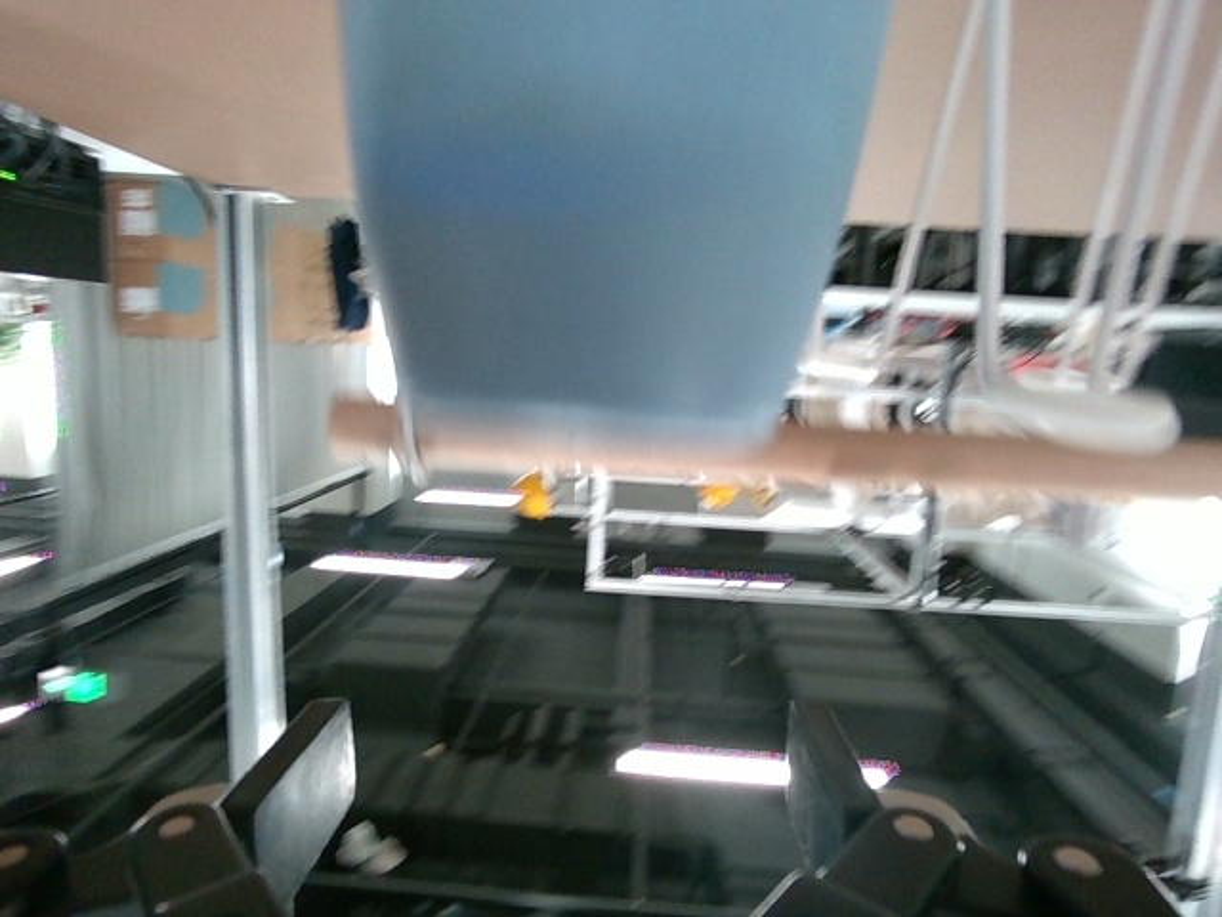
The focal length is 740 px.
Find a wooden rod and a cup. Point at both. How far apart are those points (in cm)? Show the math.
Wooden rod: at (993, 455), depth ≈ 15.3 cm
Cup: at (611, 211), depth ≈ 13.8 cm
Gap across the image ≈ 9.1 cm
Depth gap = 15.3 − 13.8 = 1.5 cm
Distance = √(gap across the image² + depth gap²) = √(9.1² + 1.5²) = 9.2 cm
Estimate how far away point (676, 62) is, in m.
0.129
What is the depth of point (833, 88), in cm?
13.6
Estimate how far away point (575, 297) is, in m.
0.144
